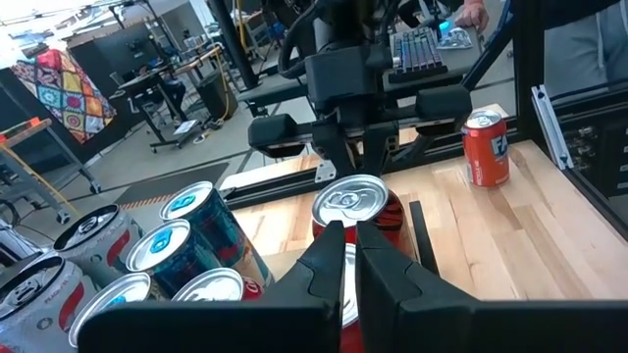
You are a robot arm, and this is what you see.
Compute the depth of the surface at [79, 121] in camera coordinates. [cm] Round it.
481 centimetres from the camera.
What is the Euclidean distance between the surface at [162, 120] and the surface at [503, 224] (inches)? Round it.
Roughly 197 inches.
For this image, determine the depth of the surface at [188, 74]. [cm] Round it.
The depth is 442 centimetres.
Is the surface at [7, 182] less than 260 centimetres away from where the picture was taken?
no
